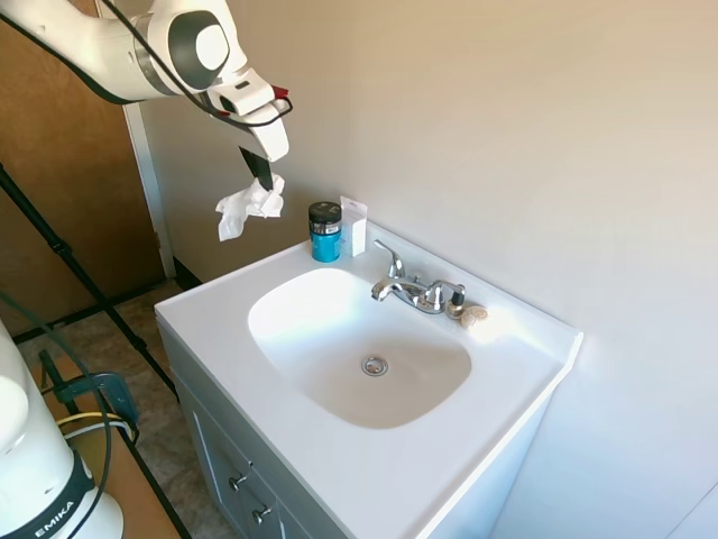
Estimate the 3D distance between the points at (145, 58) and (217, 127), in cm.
24.3
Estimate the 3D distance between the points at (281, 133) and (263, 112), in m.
0.039
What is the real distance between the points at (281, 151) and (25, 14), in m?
0.331
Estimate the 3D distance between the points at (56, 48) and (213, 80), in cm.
17.0
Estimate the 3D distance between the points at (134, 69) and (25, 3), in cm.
13.1
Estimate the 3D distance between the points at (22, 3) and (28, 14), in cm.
2.7
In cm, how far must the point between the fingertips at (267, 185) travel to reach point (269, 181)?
1.6
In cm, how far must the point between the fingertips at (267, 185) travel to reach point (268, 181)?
1.7
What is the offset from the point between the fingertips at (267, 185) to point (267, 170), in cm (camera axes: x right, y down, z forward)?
0.7, -2.2, -3.1
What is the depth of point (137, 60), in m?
0.536
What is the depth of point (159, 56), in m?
0.528
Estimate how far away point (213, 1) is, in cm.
58.5
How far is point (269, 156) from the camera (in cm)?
67.9
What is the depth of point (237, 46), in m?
0.643
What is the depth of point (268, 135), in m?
0.660
